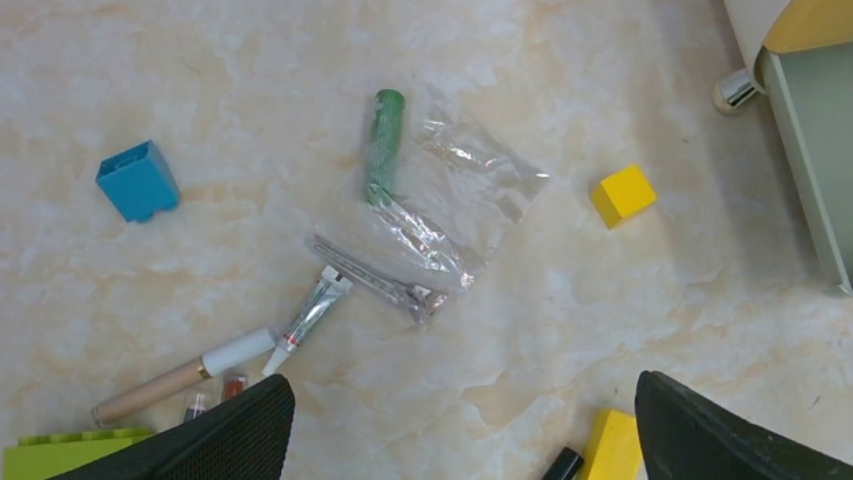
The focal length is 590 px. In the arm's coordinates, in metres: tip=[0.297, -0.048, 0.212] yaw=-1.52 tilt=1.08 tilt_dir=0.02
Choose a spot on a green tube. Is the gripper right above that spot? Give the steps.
Green tube: pixel (391, 100)
Where the gripper would land: (448, 415)
Error right in the picture ≈ -0.035 m
Error up in the picture ≈ 0.182 m
Picture right, in the arm's axes = (cos(yaw), sin(yaw)) = (cos(-1.52), sin(-1.52)) = (0.051, -0.999)
Picture up, in the arm's axes = (-sin(yaw), cos(yaw)) = (0.999, 0.051)
Move = error right × picture right + error up × picture up = -0.035 × (0.051, -0.999) + 0.182 × (0.999, 0.051) = (0.180, 0.044) m
Goal = tip + move = (0.297, -0.048) + (0.180, 0.044) = (0.477, -0.004) m
Distance to move = √(0.180² + 0.044²) = 0.185 m
Lined up (within 0.02 m)? 0.185 ≥ 0.02, so no
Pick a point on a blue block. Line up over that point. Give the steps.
Blue block: pixel (136, 183)
Where the gripper would land: (448, 415)
Error right in the picture ≈ -0.175 m
Error up in the picture ≈ 0.125 m
Picture right, in the arm's axes = (cos(yaw), sin(yaw)) = (cos(-1.52), sin(-1.52)) = (0.051, -0.999)
Picture up, in the arm's axes = (-sin(yaw), cos(yaw)) = (0.999, 0.051)
Move = error right × picture right + error up × picture up = -0.175 × (0.051, -0.999) + 0.125 × (0.999, 0.051) = (0.116, 0.181) m
Goal = tip + move = (0.297, -0.048) + (0.116, 0.181) = (0.413, 0.133) m
Distance to move = √(0.116² + 0.181²) = 0.215 m
Already lined up (within 0.02 m)? 0.215 ≥ 0.02, so no
